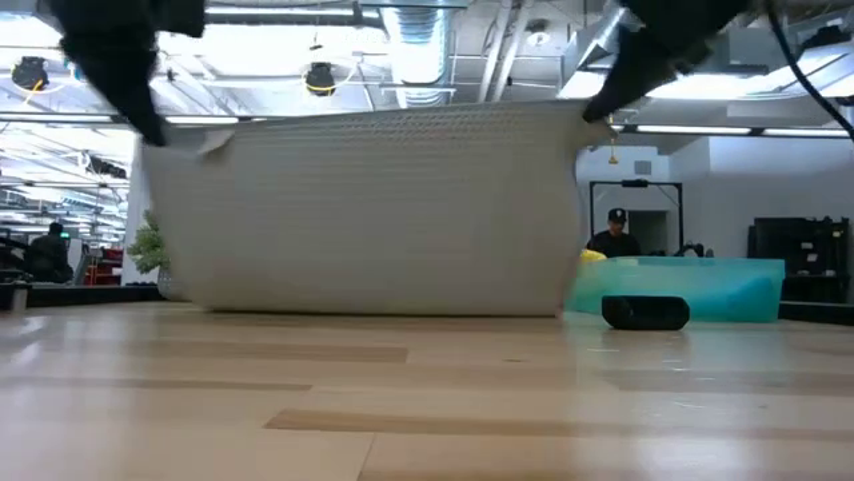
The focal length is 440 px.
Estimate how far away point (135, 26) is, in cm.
29.6
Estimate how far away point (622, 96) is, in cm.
36.1
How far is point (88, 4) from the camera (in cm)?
28.1
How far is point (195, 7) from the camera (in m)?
0.372
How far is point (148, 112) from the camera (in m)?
0.374
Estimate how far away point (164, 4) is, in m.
0.359
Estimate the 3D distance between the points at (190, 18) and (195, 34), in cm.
4.5
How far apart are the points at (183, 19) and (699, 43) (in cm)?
39.9
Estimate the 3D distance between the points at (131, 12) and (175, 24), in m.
0.108
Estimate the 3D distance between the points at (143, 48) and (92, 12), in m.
0.065
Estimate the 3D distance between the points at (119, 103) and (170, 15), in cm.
8.5
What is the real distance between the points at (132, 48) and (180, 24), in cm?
6.4
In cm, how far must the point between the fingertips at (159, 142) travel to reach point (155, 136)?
0.8
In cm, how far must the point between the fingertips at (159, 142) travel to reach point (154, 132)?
1.1
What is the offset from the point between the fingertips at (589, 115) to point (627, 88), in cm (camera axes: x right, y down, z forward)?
1.9, -1.2, -3.4
